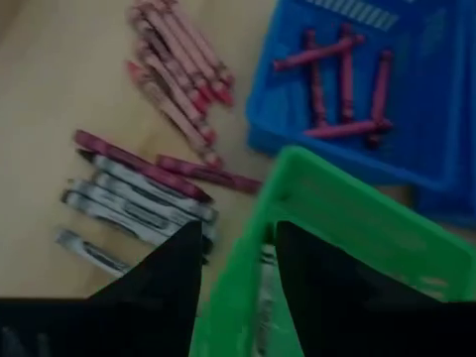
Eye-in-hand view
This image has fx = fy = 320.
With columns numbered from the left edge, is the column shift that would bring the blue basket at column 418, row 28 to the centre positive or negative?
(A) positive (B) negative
B
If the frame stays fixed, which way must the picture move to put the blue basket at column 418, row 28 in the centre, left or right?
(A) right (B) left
B
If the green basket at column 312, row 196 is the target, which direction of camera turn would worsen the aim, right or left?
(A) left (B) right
A
